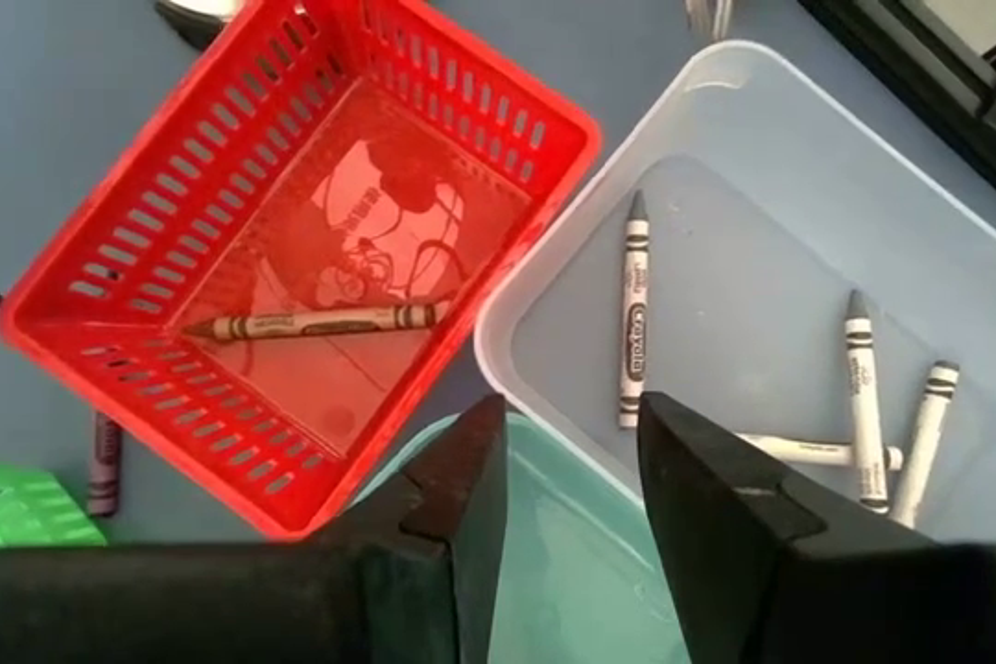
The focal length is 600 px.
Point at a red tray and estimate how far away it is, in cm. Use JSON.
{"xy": [355, 165], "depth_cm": 23.0}
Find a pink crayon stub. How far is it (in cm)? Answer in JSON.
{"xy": [107, 478], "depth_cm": 21.7}
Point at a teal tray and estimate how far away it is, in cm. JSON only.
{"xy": [583, 600], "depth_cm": 21.7}
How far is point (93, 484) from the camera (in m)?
0.216
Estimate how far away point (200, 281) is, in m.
0.223
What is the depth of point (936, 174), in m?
0.232
